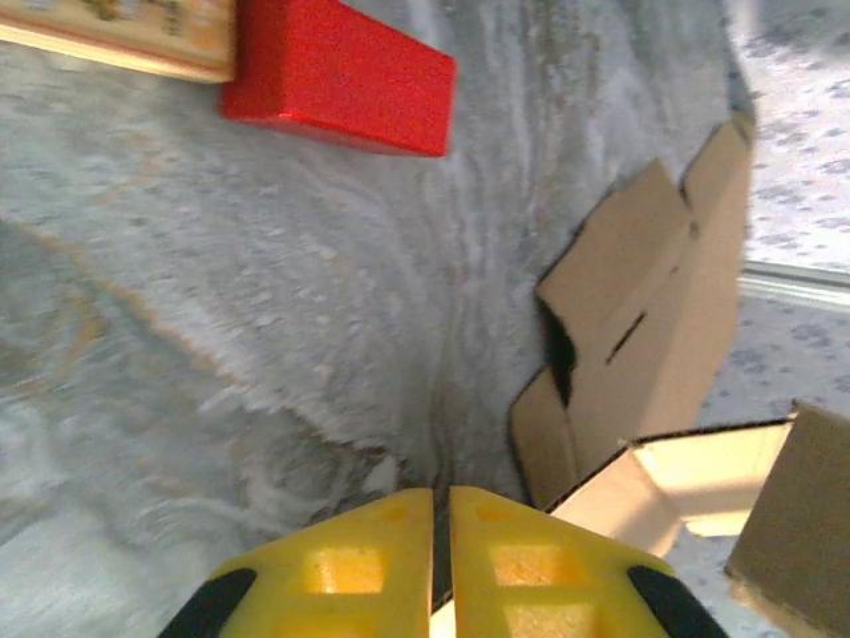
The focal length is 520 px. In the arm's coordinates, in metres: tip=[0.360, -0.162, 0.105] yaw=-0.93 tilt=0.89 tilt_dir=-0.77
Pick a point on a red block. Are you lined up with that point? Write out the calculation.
Red block: pixel (326, 73)
Going straight down, the gripper lands at: (194, 380)
Error right in the image ≈ 0.028 m
Error up in the image ≈ 0.080 m
Image right, in the arm's axes = (cos(yaw), sin(yaw)) = (cos(-0.93), sin(-0.93)) = (0.598, -0.802)
Image up, in the arm's axes = (-sin(yaw), cos(yaw)) = (0.802, 0.598)
Move = error right × image right + error up × image up = 0.028 × (0.598, -0.802) + 0.080 × (0.802, 0.598) = (0.081, 0.025) m
Goal = tip + move = (0.360, -0.162) + (0.081, 0.025) = (0.441, -0.137) m
Length of the move = √(0.081² + 0.025²) = 0.085 m
Lined up (within 0.02 m)? 0.085 ≥ 0.02, so no
